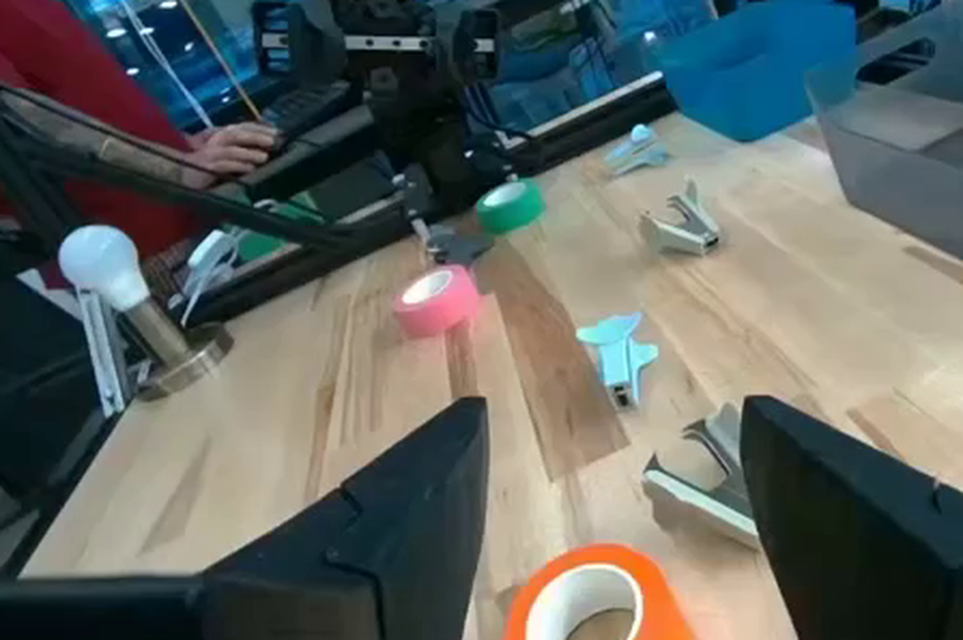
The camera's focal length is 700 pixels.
Operator: How far are the pincers' tips from the orange tape roll? Reply in plain English.
Robot: Straight-line range from the fingertips to the orange tape roll: 16.5 centimetres.
